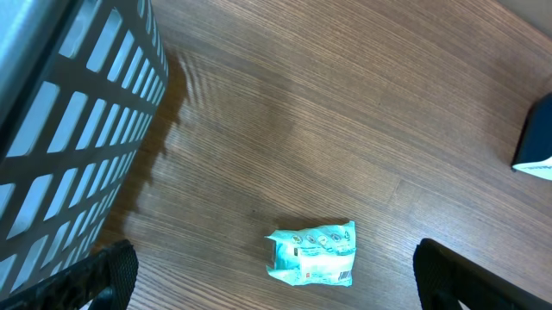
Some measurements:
Along the tool axis, the green packet sits beyond the tool tip by 161 mm.
To line the gripper up with the green packet, it should move 41 mm right and 169 mm down.
